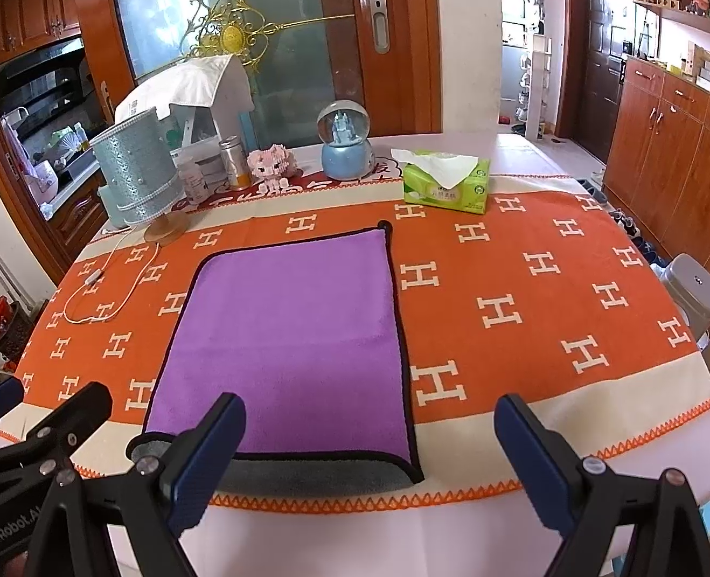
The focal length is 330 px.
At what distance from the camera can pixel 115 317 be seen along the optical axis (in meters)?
0.432

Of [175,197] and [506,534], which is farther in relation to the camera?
[175,197]

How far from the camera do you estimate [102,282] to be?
50.8 cm

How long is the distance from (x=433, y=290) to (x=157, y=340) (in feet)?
1.216

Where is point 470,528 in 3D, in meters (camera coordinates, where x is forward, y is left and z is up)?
(0.203, -0.091, -0.194)

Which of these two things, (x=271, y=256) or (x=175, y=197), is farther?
(x=175, y=197)

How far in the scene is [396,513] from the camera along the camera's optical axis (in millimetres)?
223

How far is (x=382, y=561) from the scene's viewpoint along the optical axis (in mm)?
195

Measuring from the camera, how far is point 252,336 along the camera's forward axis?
367mm

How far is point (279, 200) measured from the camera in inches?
23.36

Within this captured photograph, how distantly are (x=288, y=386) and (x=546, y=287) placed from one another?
32.9cm

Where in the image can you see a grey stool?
(692, 284)

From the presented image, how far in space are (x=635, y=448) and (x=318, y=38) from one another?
37.37 inches

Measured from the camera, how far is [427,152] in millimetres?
509

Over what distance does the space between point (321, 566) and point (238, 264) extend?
39.7 centimetres

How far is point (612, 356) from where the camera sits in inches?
11.09

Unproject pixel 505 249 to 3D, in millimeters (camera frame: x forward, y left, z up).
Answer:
(425, -209, 56)

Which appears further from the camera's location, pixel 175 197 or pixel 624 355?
pixel 175 197
